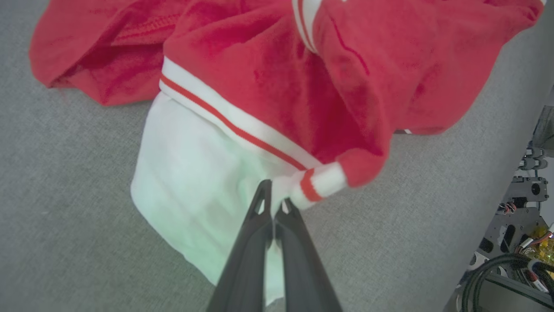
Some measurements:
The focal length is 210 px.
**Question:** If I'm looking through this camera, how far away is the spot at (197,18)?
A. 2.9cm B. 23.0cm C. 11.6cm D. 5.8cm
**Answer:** C. 11.6cm

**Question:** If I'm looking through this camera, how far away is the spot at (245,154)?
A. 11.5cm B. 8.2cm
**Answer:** A. 11.5cm

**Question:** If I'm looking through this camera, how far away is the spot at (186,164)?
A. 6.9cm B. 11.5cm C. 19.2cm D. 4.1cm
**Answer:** B. 11.5cm

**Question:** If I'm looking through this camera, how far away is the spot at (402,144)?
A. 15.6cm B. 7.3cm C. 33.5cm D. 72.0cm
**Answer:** A. 15.6cm

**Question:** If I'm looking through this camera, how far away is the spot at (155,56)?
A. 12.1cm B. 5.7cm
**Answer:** A. 12.1cm

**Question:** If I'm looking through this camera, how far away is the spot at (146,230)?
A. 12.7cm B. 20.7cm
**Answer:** A. 12.7cm

